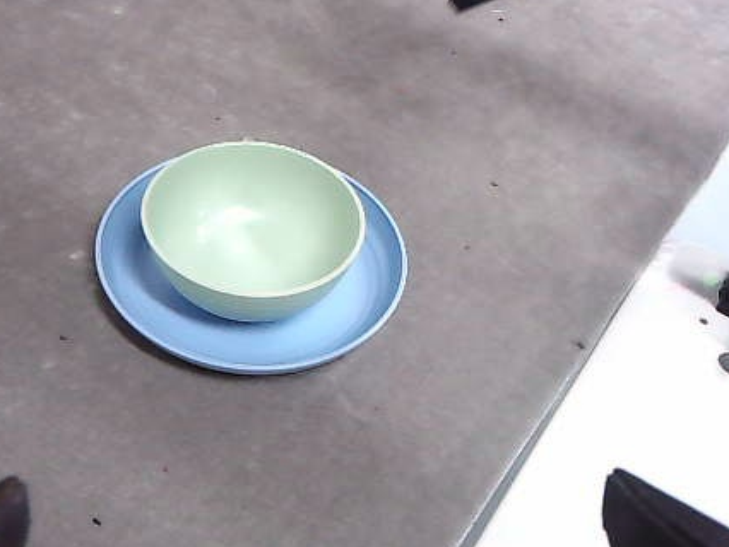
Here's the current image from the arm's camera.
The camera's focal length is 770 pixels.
**Question:** Quick check: width of the green bowl located at 255,226?
**Answer:** about 13.4 cm

**Question:** Work out how far the green bowl located at 255,226 is from the blue plate located at 334,325.
**Answer:** about 9.4 cm

